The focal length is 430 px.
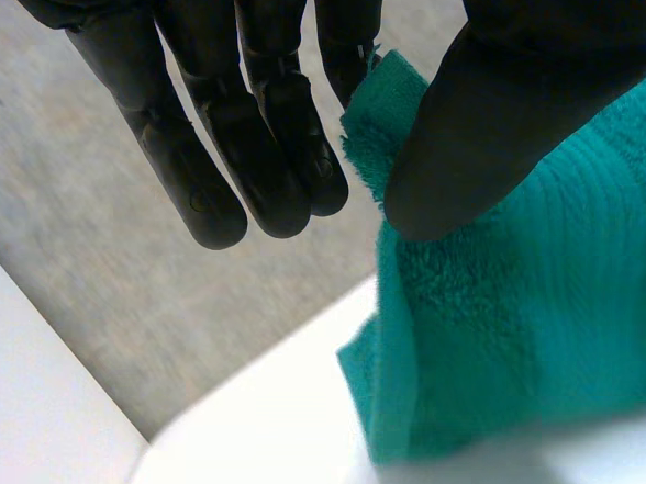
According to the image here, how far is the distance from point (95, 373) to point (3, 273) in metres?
0.174

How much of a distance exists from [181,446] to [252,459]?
0.179 m

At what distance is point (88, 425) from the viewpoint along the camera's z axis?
50.8 centimetres

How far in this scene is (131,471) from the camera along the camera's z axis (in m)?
0.519

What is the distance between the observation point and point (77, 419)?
499mm

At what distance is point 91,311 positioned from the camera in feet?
1.926

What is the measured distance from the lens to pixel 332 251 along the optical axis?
2.032ft

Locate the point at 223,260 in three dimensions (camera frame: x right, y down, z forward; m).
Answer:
(-0.138, 0.026, 0.602)

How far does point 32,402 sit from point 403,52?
63.0 centimetres

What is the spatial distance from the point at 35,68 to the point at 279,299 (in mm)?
436

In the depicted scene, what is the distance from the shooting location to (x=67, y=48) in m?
0.558

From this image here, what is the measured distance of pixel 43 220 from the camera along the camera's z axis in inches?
22.46

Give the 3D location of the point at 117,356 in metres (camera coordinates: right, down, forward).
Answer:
(-0.283, 0.157, 0.596)

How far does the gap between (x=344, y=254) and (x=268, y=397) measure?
0.240 m

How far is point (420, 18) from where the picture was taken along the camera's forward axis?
61.1 centimetres

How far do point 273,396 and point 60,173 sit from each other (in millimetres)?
403

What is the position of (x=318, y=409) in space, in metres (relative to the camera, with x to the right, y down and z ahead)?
(-0.004, 0.140, 0.357)

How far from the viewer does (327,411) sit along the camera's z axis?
346mm
